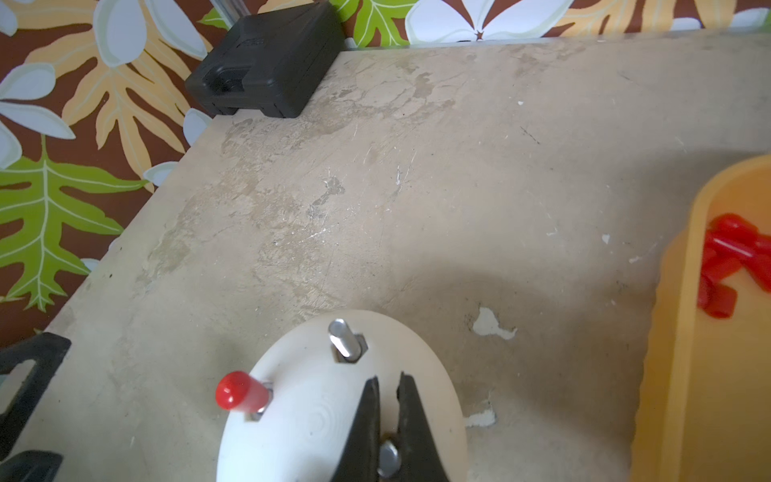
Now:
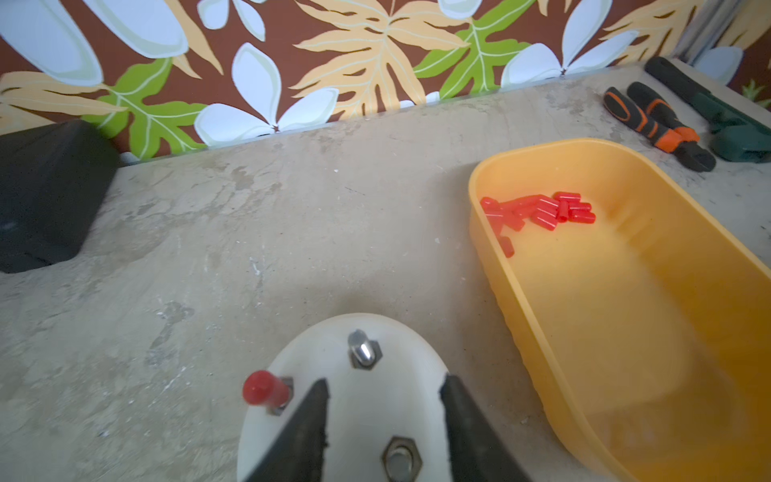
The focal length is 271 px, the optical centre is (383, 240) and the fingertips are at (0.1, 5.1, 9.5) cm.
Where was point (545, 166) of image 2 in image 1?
out of view
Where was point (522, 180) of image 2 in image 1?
out of view
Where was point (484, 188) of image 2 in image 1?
[741, 201]
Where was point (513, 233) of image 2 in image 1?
[751, 289]
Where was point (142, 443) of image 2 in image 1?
[289, 262]
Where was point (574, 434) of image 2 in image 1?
out of view
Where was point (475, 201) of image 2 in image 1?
[698, 214]
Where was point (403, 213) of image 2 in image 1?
[578, 185]
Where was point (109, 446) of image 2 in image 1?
[275, 252]
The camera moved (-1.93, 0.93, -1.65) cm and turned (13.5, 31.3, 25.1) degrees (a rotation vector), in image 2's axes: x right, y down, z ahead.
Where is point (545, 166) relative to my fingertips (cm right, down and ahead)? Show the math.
In image 1: out of view, so can't triangulate
Estimated depth ≈ 27.0 cm
Right of the camera ≈ 16.1 cm
Down from the camera ≈ -6.8 cm
Offset = (right, down, depth) - fingertips = (16.1, -6.8, 27.0) - (0.1, 5.1, 9.5) = (16.0, -11.9, 17.5) cm
Between the fingers? no
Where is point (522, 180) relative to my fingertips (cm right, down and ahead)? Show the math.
In image 1: out of view, so can't triangulate
Estimated depth ≈ 27.7 cm
Right of the camera ≈ 14.2 cm
Down from the camera ≈ -5.7 cm
Offset = (right, down, depth) - fingertips = (14.2, -5.7, 27.7) - (0.1, 5.1, 9.5) = (14.1, -10.8, 18.2) cm
Between the fingers? no
